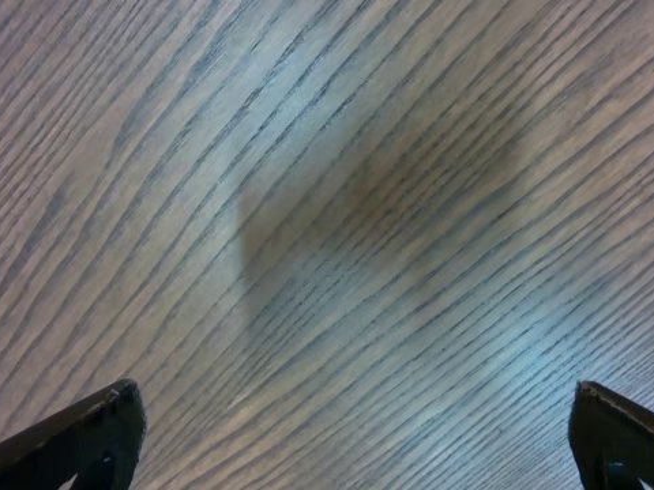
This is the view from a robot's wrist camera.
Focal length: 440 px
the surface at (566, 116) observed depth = 6.7 inches
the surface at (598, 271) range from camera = 7.3 inches
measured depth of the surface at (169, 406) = 8.6 inches
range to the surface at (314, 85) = 6.9 inches
